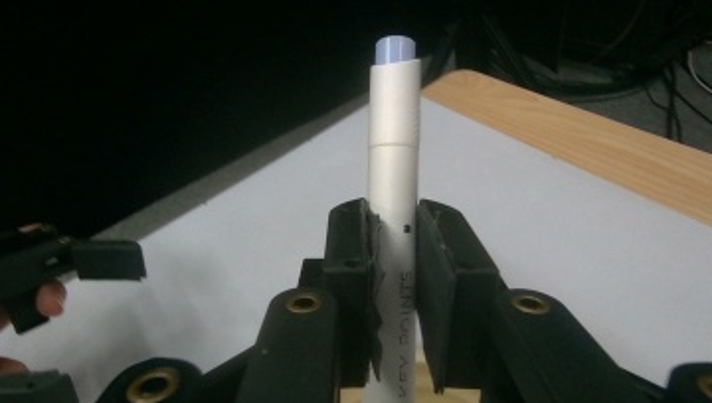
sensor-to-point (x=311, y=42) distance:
117.2 centimetres
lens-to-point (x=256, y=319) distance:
30.5 centimetres
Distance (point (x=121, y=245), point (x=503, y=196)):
27.3 centimetres
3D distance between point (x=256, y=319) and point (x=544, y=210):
22.8 centimetres
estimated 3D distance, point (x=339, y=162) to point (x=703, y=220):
29.2 centimetres
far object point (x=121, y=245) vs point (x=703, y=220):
Point (x=703, y=220)
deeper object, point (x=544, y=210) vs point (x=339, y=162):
Point (x=339, y=162)
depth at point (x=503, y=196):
34.2 centimetres
